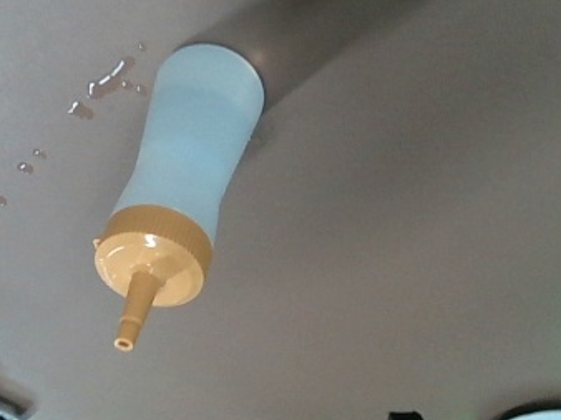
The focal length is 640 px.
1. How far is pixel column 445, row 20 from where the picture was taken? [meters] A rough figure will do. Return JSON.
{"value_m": 0.37}
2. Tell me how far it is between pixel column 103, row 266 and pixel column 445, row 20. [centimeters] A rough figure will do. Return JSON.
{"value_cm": 23}
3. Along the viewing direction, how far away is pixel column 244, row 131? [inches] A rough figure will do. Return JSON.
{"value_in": 15}
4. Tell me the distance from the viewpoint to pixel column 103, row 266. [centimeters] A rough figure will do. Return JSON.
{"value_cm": 30}
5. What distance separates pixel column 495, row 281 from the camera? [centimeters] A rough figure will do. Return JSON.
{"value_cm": 51}
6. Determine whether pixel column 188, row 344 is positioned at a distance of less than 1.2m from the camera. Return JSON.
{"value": true}
